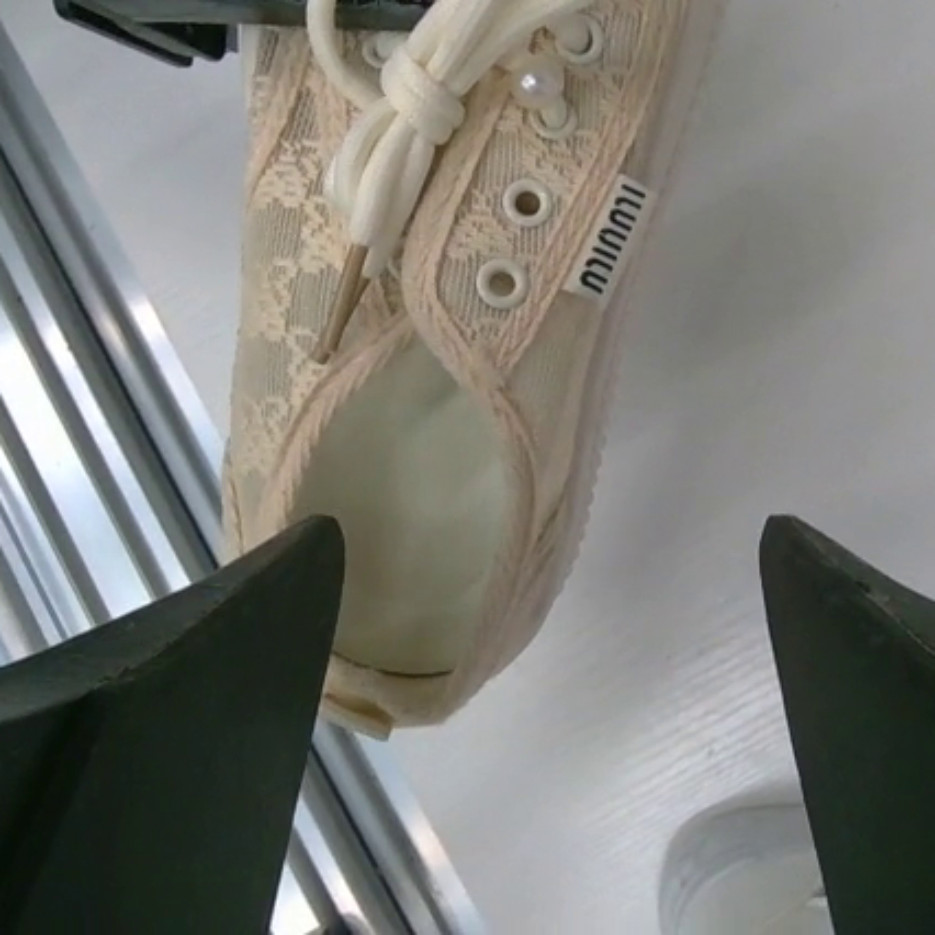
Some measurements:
<question>Which side of the image should the white sneaker @ [740, 874] move toward to become horizontally centred?</question>
<answer>Left.</answer>
<question>is the shoe @ [457, 176] too far away for the fingertips if they can only reach 10 cm?</question>
<answer>No.</answer>
<question>Relative to the white sneaker @ [740, 874], is the shoe @ [457, 176] farther from or closer to the camera?</question>
<answer>Closer.</answer>
<question>I need the image direction: is the shoe @ [457, 176] up or down from the white sneaker @ [740, 874] in this shot?</question>
<answer>Up.</answer>
